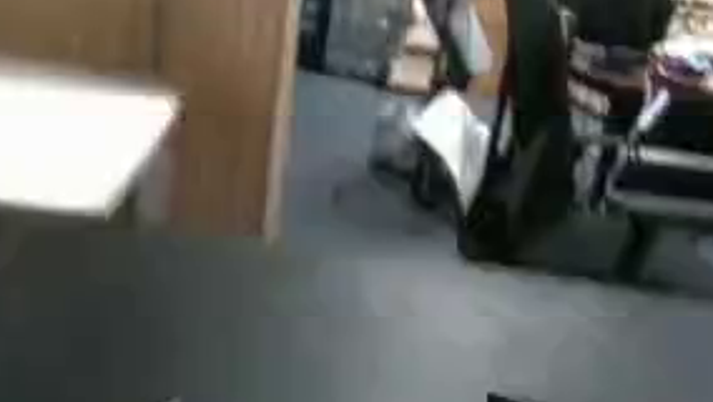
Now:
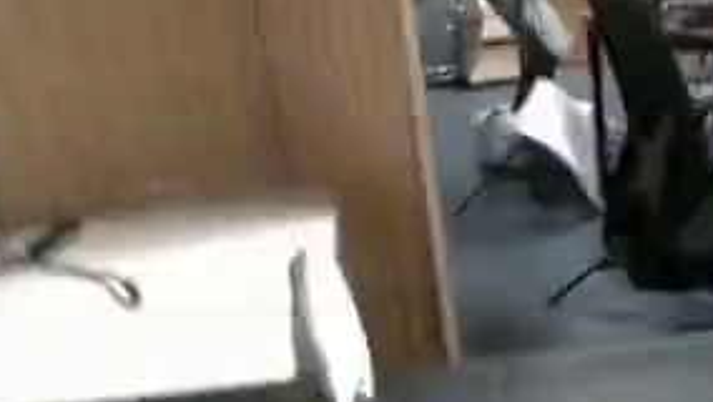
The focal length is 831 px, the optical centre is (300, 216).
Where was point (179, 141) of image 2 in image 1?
out of view
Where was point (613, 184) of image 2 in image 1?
[480, 189]
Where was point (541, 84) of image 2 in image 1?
[449, 93]
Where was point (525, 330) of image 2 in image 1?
hidden
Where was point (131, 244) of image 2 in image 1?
out of view
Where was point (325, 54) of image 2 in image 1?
out of view
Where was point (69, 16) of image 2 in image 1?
out of view
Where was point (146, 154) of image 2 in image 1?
out of view
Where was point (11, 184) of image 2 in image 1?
out of view
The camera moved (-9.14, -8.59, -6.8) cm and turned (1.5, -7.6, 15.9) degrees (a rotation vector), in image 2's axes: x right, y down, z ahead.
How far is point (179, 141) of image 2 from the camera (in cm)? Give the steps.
Same point in image 1: out of view, so can't triangulate
Depth by eye ≈ 143.6 cm
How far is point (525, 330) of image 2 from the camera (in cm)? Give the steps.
Same point in image 1: hidden, so can't triangulate
Depth by eye ≈ 247.1 cm
